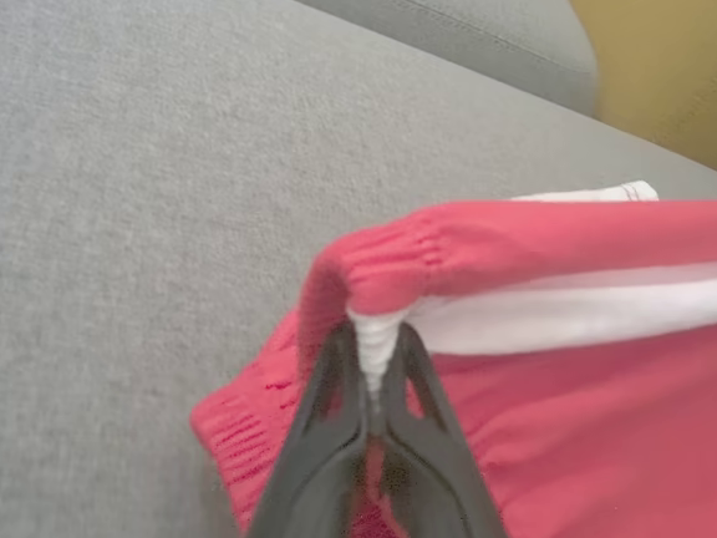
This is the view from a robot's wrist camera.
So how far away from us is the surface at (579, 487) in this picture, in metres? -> 0.143 m
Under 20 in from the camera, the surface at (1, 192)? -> yes
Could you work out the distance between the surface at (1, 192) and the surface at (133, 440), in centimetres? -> 9.0 cm
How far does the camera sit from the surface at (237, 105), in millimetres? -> 264 mm
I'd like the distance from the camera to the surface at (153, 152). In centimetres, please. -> 22.5 cm
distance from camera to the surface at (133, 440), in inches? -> 6.4 in
